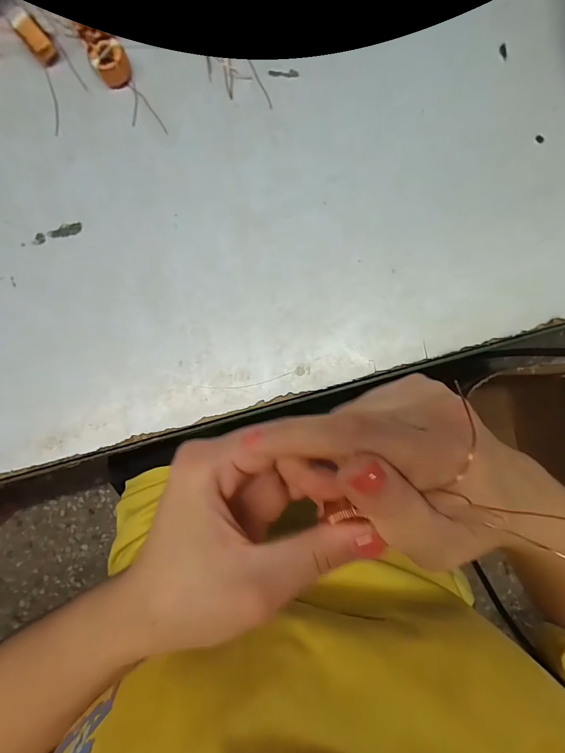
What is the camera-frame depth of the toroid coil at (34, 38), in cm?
22.5
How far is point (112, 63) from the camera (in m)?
0.220
